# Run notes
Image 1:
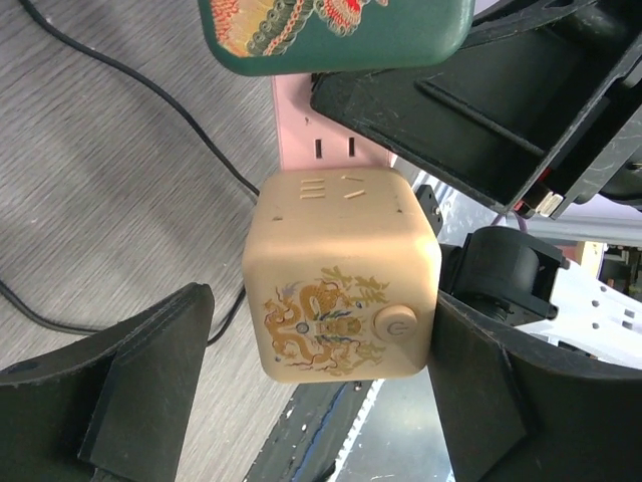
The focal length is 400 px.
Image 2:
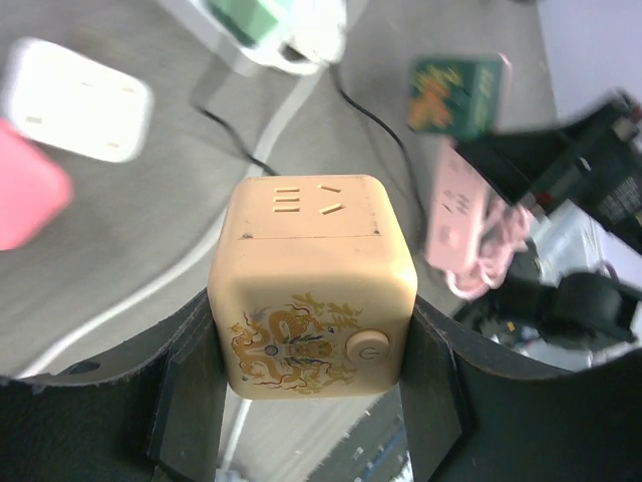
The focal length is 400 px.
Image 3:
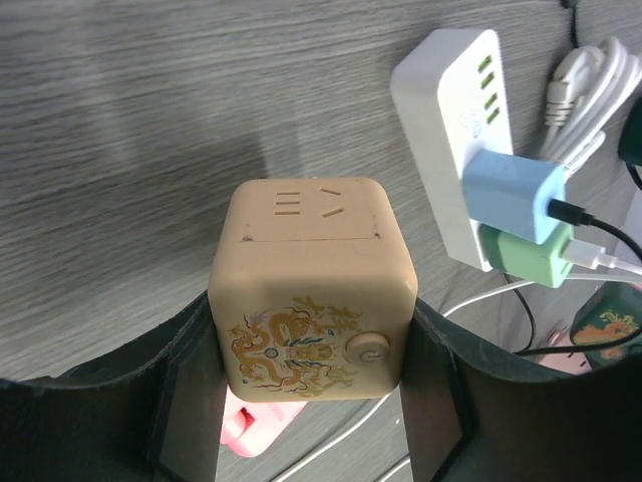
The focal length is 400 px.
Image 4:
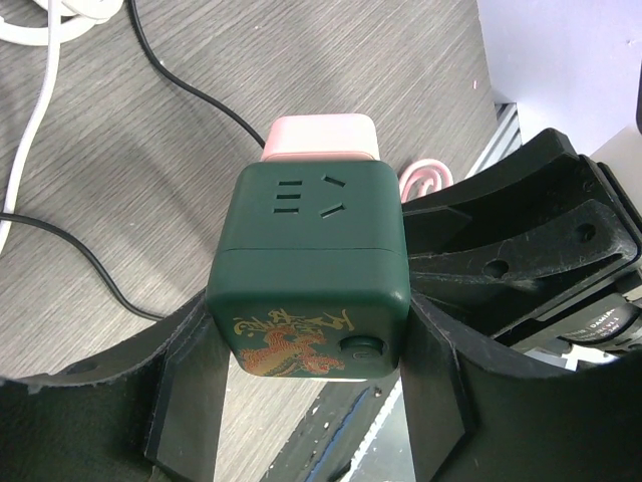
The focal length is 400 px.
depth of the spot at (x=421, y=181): 16 inches
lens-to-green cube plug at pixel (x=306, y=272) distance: 4 inches
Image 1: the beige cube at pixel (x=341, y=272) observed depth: 4 inches
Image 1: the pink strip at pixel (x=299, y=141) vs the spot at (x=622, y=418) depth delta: 4 inches
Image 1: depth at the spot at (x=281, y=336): 5 inches
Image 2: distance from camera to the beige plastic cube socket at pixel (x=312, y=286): 4 inches
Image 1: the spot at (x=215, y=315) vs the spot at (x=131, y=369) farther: the spot at (x=215, y=315)
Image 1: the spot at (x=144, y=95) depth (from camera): 8 inches
